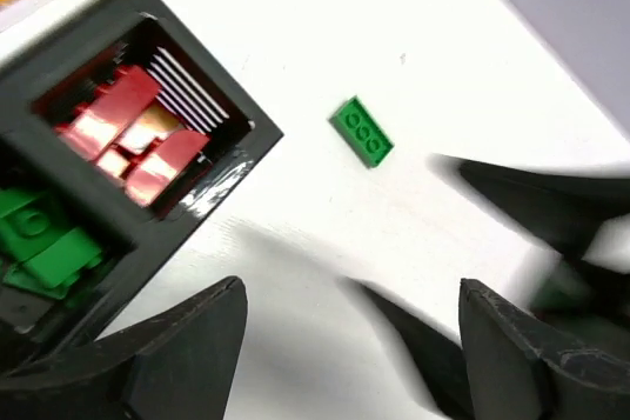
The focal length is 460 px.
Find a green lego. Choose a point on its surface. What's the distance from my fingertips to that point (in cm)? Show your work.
Where the fingertips would meet: at (350, 288), depth ≈ 14.9 cm
Green lego: at (354, 122), depth ≈ 44.7 cm
Forward = object depth - fingertip depth = 44.7 - 14.9 = 29.8 cm
Right of the fingertips ≈ -0.7 cm
Down from the fingertips ≈ -12.6 cm
Distance = sqrt(forward^2 + right^2 + down^2) = sqrt(29.8^2 + (-0.7)^2 + (-12.6)^2) = 32.4 cm
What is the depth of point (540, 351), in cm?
8.5
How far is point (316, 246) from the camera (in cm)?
42.9
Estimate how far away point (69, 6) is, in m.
0.213
